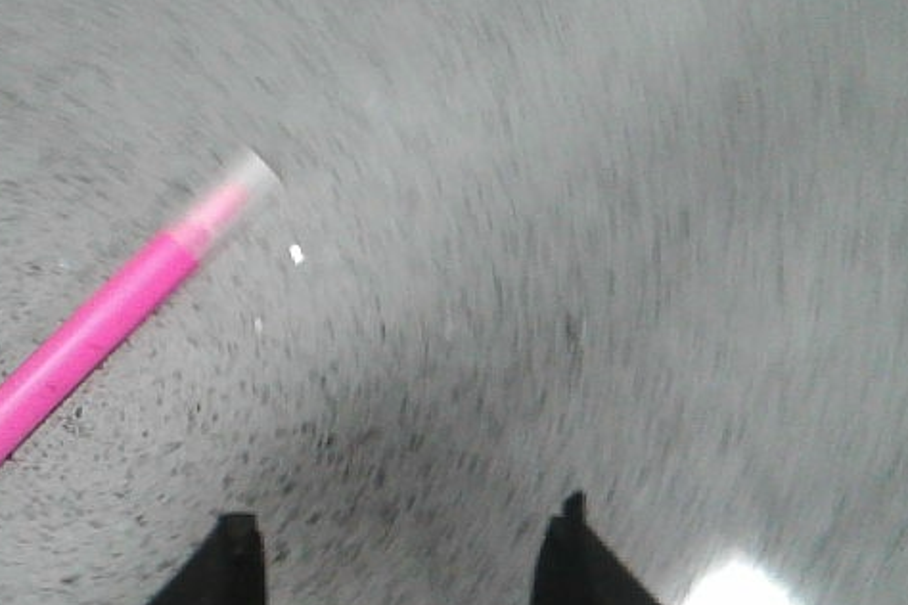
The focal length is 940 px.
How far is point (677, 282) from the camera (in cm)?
25.0
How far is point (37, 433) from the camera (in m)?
0.268
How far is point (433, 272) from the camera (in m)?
0.260
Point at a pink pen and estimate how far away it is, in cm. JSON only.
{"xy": [45, 380], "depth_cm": 25.6}
